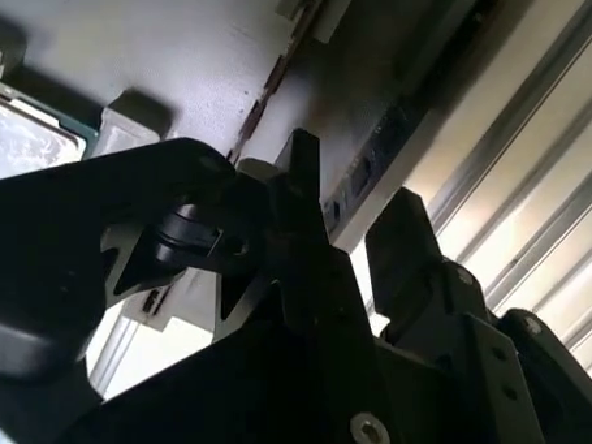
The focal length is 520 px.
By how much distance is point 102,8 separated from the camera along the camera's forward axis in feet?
0.476

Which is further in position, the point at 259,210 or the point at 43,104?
the point at 43,104

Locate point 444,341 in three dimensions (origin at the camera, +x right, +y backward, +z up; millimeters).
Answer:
(28, -96, -23)

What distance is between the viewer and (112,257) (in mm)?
91

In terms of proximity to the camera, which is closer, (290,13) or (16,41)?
(290,13)

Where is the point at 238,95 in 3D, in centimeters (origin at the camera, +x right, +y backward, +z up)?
(-1.7, -15.4, 3.8)

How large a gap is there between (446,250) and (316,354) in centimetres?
12.4

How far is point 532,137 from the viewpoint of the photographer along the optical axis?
0.526 feet

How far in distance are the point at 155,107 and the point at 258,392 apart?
111 millimetres

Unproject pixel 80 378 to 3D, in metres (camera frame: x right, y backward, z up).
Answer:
(-0.029, -0.071, -0.021)

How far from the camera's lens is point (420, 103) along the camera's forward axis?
0.132 m

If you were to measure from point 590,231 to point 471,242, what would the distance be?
4.2 cm

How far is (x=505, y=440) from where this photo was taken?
0.069 metres

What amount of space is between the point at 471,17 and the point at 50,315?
10.9cm

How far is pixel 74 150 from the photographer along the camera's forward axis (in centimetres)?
15.6

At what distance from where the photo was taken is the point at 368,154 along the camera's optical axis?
0.154 metres

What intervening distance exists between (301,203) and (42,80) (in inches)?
3.80

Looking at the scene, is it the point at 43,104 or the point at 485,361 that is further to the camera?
the point at 43,104

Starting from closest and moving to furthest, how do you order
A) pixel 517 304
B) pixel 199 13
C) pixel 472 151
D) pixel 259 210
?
pixel 259 210 < pixel 199 13 < pixel 472 151 < pixel 517 304

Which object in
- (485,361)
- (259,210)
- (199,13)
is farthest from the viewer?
(199,13)

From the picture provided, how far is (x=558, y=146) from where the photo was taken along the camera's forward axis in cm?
16.1

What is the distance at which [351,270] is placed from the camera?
94 millimetres

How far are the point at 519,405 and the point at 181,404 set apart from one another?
0.166ft
